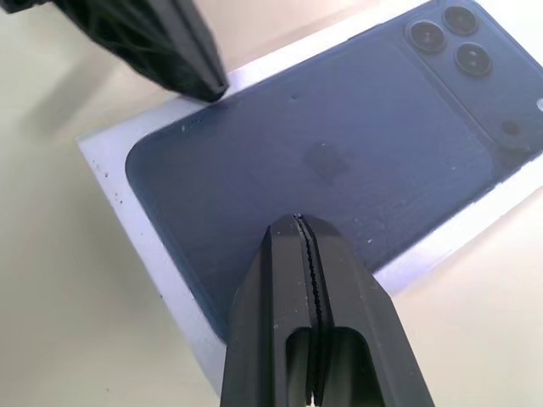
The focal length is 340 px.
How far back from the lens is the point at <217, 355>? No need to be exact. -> 9cm
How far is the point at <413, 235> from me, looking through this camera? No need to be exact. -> 11cm
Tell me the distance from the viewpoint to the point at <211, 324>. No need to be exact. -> 9cm
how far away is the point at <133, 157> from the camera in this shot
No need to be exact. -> 11cm
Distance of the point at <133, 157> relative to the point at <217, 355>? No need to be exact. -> 6cm
